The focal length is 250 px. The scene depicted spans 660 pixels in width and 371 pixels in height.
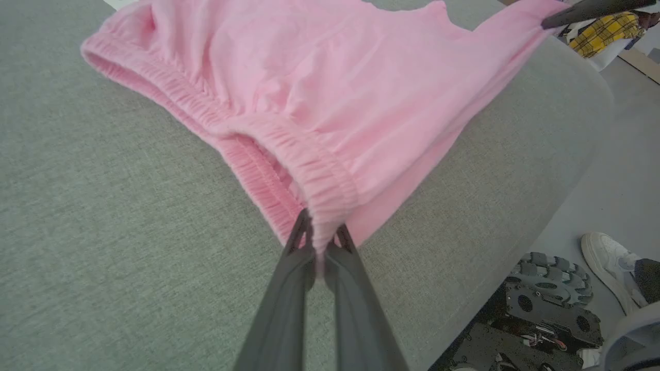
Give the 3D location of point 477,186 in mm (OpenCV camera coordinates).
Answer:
(123, 6, 211)

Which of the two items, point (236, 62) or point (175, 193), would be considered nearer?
point (175, 193)

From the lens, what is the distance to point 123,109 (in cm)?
15.8

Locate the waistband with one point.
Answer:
(309, 170)

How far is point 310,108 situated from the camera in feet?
0.54

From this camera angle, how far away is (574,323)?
1.152ft

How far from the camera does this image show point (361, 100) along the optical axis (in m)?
0.17

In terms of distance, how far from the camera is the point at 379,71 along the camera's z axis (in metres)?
0.19

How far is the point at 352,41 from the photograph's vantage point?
0.691ft

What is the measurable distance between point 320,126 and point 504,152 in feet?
0.61

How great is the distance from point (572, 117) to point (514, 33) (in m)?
0.14

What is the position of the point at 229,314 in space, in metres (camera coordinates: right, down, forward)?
(-0.050, 0.067, 0.125)

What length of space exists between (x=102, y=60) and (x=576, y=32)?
1.41m

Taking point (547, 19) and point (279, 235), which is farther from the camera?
point (547, 19)

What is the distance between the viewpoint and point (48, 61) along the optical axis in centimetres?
17.2

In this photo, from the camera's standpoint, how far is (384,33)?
0.23 metres

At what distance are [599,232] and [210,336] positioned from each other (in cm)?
89.3

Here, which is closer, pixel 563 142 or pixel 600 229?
pixel 563 142
